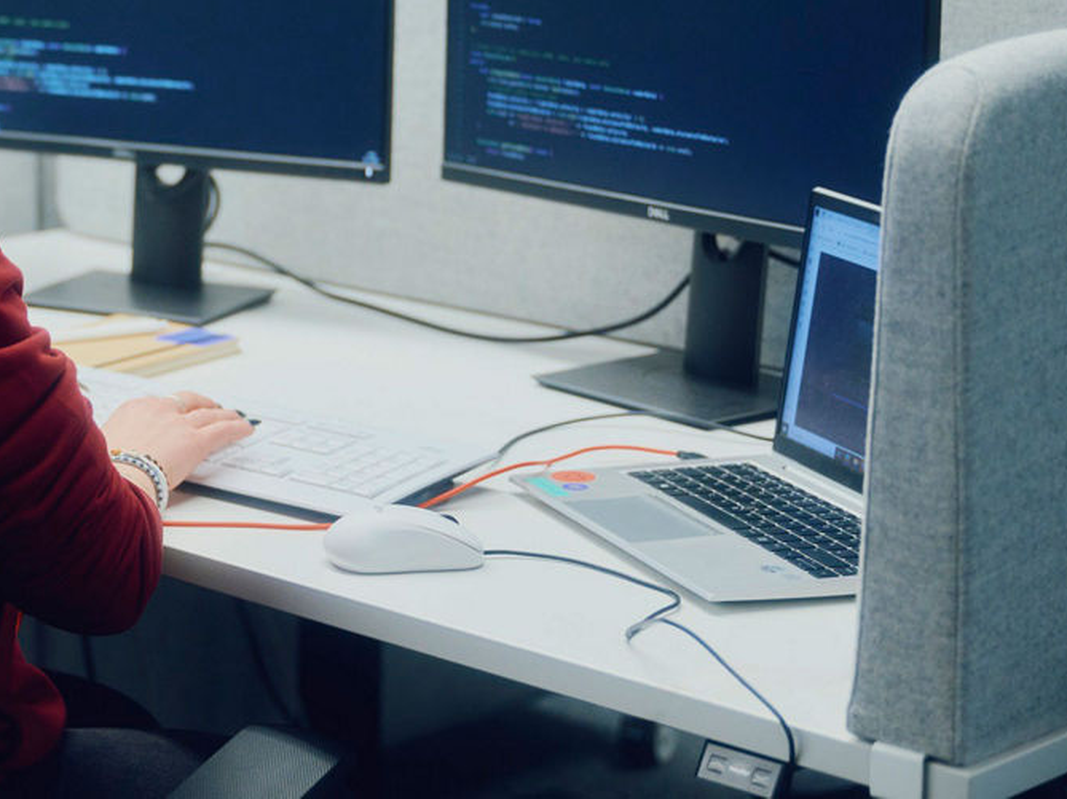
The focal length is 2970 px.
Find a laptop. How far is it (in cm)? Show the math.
Pixel: (780, 487)
Edges: (678, 581), (878, 209)
Size in the image = √((878 - 678)² + (581 - 209)²) = 422 px
Real size ≈ 30.3 cm
Depth = focal length · real size / size in the image = 2970 · 30.3 / 422 = 213.2 cm
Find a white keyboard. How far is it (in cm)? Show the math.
Pixel: (302, 452)
Edges: (94, 407), (466, 469)
Size in the image = √((466 - 94)² + (469 - 407)²) = 377 px
Real size ≈ 28.0 cm
Depth = focal length · real size / size in the image = 2970 · 28.0 / 377 = 220.6 cm
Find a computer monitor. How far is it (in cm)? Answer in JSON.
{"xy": [689, 29], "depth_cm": 236.4}
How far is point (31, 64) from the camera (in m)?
2.736
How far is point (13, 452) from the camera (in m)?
1.825
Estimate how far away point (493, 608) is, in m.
1.987
